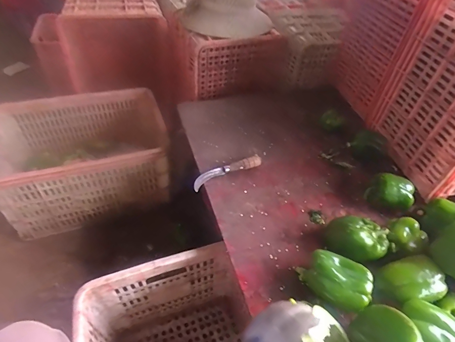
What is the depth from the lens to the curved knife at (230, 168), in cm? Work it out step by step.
Opposite edges: (193, 185), (260, 157)
Physical size across the line of sight ≈ 18.8 cm
Size in pixels = √((260 - 193)² + (185 - 157)²) = 73 px
Focal length ≈ 300 px
Depth = focal length · physical size / size in pixels = 300 · 18.8 / 73 = 77.3 cm
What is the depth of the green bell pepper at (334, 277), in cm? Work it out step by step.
Opposite edges: (296, 267), (369, 304)
Physical size across the line of sight ≈ 14.7 cm
Size in pixels = √((369 - 296)² + (304 - 267)²) = 82 px
Depth = focal length · physical size / size in pixels = 300 · 14.7 / 82 = 53.8 cm
